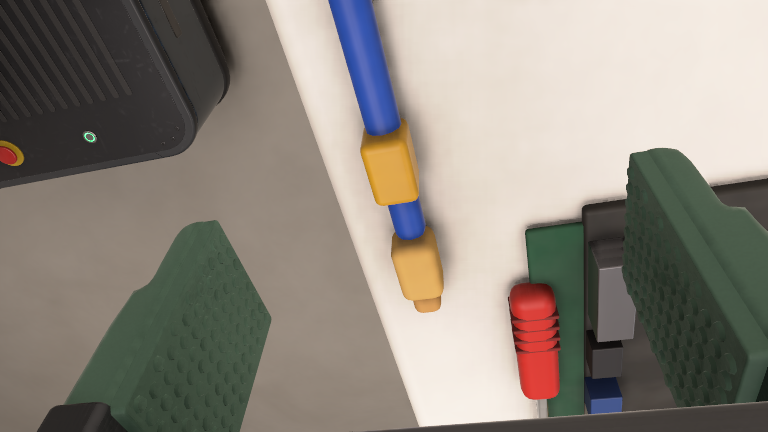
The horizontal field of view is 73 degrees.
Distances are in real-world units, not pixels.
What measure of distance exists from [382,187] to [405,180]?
1.2 cm

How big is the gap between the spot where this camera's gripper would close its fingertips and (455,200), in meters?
0.153

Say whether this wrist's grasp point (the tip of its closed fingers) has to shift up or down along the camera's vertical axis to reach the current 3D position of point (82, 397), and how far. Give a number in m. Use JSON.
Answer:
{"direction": "down", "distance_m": 0.024}

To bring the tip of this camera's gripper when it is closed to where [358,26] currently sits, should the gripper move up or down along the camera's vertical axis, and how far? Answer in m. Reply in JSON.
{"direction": "up", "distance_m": 0.083}

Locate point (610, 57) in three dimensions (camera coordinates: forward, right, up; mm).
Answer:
(227, 98, 69)

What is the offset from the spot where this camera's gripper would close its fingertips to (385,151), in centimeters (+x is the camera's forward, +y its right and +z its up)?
(10.2, -0.9, 3.7)

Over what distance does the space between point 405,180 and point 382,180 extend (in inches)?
0.42

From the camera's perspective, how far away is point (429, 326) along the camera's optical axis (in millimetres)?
345

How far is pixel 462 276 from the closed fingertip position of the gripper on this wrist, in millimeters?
190

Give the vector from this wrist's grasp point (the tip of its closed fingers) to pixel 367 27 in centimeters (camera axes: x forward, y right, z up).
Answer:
(7.9, -1.6, 8.4)

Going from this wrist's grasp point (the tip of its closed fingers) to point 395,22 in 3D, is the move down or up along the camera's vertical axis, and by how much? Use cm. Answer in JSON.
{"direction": "up", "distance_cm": 9.0}

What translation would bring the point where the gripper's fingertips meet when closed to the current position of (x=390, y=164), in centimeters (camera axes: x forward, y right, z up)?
(10.6, -0.7, 3.1)

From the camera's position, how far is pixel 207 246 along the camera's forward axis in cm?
12.2

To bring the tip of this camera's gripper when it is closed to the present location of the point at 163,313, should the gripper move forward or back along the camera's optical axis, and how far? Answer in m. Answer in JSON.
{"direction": "back", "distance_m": 0.026}

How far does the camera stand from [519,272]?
310mm

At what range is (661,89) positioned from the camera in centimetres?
23.5

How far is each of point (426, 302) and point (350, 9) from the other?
0.166 m

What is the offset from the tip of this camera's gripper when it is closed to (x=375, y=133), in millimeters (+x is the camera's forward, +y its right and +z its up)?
(108, -14, 46)

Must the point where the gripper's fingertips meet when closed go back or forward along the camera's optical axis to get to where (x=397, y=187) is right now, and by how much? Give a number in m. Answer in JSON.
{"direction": "forward", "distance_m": 0.114}

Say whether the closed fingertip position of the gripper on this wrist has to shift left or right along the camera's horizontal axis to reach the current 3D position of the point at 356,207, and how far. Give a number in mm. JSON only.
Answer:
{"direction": "left", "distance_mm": 25}
